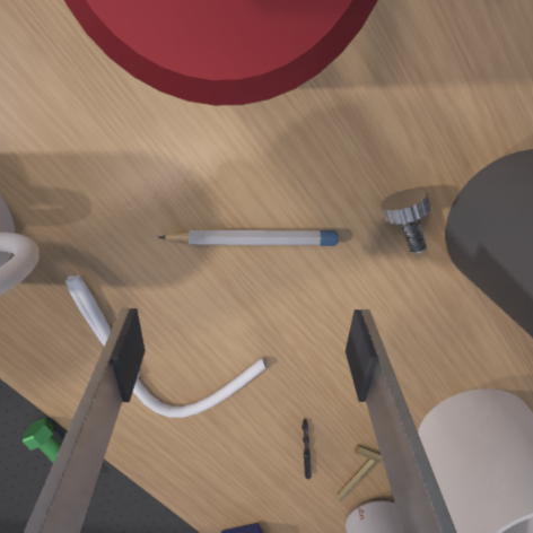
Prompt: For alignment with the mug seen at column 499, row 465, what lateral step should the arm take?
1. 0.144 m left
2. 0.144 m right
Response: 2

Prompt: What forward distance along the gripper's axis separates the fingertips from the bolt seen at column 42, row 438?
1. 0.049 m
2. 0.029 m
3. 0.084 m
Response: 1

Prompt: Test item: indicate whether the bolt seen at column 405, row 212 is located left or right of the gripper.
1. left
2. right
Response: 2

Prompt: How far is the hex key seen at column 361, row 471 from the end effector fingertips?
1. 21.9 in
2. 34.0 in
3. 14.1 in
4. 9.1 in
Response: 4

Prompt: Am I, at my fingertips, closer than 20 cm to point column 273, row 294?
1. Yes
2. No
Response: 1

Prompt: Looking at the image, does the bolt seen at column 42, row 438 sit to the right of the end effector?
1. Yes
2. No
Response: 2

